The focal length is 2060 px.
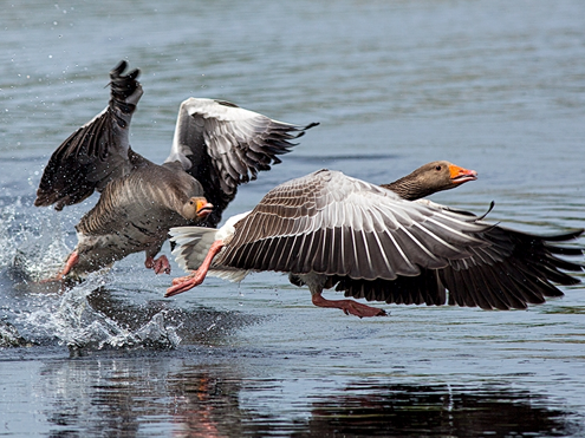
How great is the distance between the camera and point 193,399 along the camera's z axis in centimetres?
1172

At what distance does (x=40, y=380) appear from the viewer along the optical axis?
1263 centimetres

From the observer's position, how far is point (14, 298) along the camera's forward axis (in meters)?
18.3

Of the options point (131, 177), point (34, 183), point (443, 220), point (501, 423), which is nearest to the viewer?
point (501, 423)

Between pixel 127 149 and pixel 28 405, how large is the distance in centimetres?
722

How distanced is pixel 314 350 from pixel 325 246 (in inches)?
55.3

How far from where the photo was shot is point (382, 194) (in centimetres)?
1363

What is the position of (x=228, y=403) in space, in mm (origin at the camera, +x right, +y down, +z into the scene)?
(-358, 1035, 11570)

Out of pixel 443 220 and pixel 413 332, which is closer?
pixel 443 220

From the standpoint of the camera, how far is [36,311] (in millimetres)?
16670

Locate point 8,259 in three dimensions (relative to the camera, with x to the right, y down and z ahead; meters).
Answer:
(-2.82, 0.40, 20.51)

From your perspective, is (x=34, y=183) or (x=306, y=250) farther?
(x=34, y=183)

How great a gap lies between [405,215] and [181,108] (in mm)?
5912

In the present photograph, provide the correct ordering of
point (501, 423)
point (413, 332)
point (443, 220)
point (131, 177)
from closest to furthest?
point (501, 423) < point (443, 220) < point (413, 332) < point (131, 177)

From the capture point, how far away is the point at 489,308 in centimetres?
1370

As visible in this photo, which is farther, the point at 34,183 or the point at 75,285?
the point at 34,183

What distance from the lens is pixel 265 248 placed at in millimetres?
13898

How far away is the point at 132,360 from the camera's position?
45.7 feet

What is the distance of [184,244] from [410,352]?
2374 mm

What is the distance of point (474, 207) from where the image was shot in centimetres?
2375

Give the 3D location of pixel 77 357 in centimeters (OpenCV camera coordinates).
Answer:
(-147, 95, 1412)

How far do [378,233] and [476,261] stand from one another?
1.13 m

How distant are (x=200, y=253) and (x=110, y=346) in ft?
4.38
